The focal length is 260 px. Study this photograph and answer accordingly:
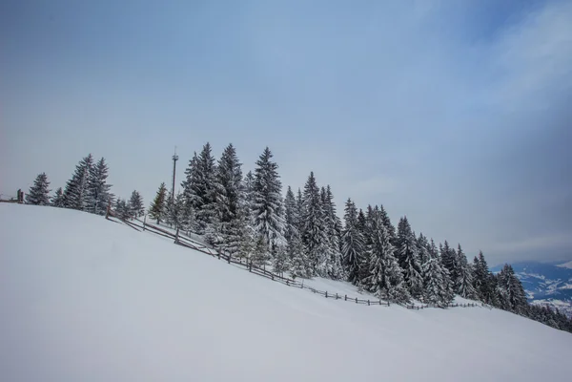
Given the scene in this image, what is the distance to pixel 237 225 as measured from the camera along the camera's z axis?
2905 centimetres

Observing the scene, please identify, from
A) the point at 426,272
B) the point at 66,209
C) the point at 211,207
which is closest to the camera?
the point at 66,209

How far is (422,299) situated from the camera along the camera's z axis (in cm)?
4672

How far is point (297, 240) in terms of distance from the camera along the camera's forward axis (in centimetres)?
3803

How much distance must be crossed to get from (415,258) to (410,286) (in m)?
5.39

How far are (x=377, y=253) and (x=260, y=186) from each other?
69.8ft

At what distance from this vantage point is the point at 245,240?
2784 cm

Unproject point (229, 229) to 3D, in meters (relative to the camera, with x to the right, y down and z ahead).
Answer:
(-6.67, 4.54, 30.25)

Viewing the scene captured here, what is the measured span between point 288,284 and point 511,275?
3481 inches

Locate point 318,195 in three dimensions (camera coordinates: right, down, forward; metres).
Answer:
(5.82, 0.76, 45.53)

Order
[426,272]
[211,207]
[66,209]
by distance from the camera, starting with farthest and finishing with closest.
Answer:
[426,272] > [211,207] > [66,209]

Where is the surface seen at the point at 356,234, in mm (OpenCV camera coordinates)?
(13385, 8286, 49125)

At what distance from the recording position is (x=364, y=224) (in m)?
55.7

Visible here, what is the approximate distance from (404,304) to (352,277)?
10.9 meters

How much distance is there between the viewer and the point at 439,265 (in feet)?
177

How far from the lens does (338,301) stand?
25578 millimetres

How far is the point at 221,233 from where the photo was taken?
3203 centimetres

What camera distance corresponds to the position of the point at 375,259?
40.4 meters

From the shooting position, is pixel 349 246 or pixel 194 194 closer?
pixel 194 194

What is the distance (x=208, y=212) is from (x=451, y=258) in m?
69.3

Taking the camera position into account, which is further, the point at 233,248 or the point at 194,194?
the point at 194,194

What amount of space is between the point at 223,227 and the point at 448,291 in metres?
46.2

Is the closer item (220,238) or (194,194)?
(220,238)
